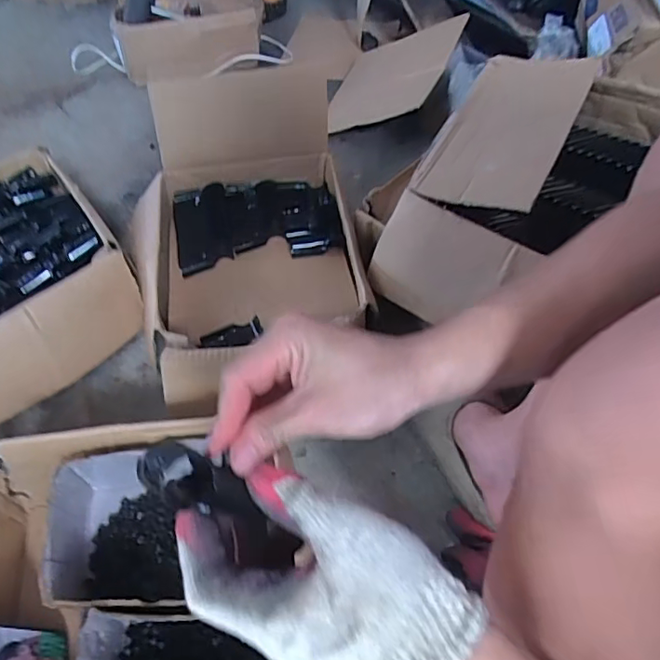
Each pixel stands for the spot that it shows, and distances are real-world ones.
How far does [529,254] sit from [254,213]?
1.300 feet

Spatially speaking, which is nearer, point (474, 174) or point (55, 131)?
point (474, 174)

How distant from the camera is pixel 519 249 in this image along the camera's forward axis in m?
0.650

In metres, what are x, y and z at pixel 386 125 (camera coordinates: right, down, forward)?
(0.105, -0.395, 1.052)

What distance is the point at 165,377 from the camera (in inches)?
25.07

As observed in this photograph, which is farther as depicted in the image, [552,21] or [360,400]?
[552,21]

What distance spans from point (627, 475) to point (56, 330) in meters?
0.677

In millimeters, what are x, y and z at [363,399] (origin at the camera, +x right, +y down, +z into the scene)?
(17, 38, 307)

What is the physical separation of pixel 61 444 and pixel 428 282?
1.571ft

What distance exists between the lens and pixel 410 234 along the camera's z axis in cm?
69.3

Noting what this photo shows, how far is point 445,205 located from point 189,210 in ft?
1.254

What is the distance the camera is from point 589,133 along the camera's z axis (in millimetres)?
783

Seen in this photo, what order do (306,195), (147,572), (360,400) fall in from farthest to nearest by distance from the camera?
(306,195), (147,572), (360,400)

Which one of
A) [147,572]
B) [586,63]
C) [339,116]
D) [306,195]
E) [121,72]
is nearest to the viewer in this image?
[147,572]

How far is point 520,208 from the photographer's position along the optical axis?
0.640m

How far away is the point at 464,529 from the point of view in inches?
25.51

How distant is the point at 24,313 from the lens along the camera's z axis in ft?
2.203

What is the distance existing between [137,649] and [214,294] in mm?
428

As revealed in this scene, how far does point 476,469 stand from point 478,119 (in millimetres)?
434

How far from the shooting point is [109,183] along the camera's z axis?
3.457ft

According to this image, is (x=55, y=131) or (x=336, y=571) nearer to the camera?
(x=336, y=571)

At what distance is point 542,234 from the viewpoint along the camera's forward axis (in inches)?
28.51

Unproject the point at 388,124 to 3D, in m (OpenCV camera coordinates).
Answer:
(0.108, -0.396, 1.051)
